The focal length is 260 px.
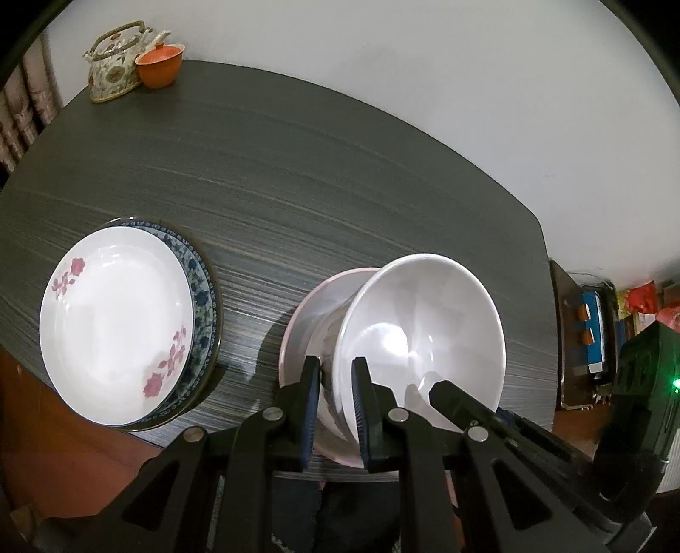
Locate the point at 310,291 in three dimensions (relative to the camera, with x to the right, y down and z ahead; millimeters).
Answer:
(-26, -3, 258)

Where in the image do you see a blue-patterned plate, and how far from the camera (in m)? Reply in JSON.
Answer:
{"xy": [200, 289], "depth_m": 0.204}

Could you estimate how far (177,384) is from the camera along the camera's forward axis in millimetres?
160

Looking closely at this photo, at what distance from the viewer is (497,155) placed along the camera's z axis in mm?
432

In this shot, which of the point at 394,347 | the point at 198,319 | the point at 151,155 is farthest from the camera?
the point at 151,155

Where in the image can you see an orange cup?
[160,68]

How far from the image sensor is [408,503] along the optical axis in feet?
0.144

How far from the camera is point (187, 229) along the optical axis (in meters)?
0.229

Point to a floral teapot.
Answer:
[113, 70]

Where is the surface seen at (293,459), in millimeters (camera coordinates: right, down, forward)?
(-12, 47, 63)

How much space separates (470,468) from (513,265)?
1.577 ft

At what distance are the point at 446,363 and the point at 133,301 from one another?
25.6cm

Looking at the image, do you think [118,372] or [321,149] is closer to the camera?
[118,372]

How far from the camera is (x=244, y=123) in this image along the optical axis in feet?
0.958

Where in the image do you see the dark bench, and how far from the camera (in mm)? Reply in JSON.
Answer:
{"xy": [298, 170], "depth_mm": 297}

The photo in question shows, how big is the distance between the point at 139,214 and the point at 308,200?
0.196 m

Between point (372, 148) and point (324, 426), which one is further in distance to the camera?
point (372, 148)

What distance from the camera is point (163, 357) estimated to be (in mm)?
177

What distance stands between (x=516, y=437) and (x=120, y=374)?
26.8cm

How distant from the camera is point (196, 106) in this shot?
273 millimetres

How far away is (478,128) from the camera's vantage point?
39.0cm
